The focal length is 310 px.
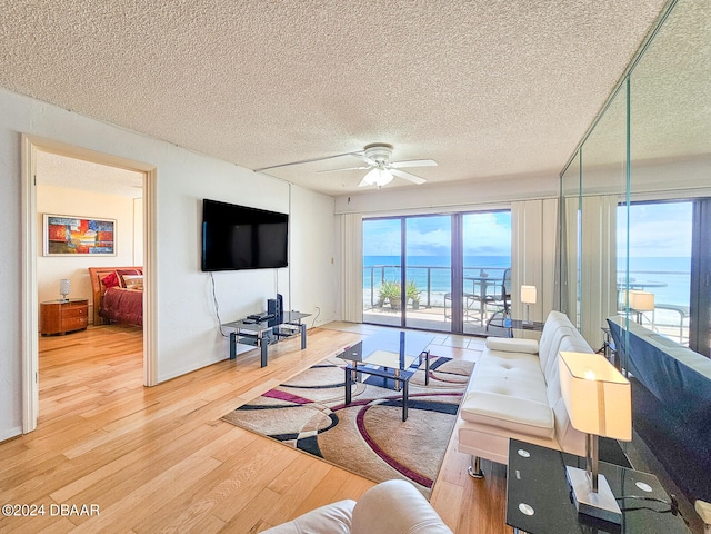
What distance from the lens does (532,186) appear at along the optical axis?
4.41m

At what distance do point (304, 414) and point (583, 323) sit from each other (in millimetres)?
2744

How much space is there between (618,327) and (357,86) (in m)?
2.40

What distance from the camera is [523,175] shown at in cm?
433

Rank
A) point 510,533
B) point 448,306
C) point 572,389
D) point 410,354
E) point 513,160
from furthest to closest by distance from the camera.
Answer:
point 448,306 → point 513,160 → point 410,354 → point 510,533 → point 572,389

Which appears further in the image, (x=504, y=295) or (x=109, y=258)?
(x=109, y=258)

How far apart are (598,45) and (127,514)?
11.3 ft

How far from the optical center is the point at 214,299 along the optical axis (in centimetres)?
367

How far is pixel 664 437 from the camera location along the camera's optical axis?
5.03 ft

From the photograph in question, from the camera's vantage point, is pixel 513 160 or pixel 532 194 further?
pixel 532 194

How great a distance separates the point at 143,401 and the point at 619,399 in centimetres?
330

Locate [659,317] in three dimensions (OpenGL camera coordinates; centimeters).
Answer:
(158, -26, -160)

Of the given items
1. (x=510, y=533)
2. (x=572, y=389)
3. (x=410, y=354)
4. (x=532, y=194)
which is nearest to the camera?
(x=572, y=389)

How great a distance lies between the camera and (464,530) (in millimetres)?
1466

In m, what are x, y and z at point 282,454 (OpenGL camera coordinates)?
(-0.48, -1.23, -2.02)

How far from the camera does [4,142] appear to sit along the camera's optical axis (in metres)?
2.11

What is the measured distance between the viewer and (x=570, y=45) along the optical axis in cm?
166

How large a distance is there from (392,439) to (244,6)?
2627 millimetres

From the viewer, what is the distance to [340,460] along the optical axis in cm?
195

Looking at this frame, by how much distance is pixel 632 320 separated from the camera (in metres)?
1.85

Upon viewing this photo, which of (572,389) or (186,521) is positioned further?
(186,521)

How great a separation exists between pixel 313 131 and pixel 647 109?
93.1 inches

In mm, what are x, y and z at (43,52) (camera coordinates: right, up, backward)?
(-1732, 1189, -1712)
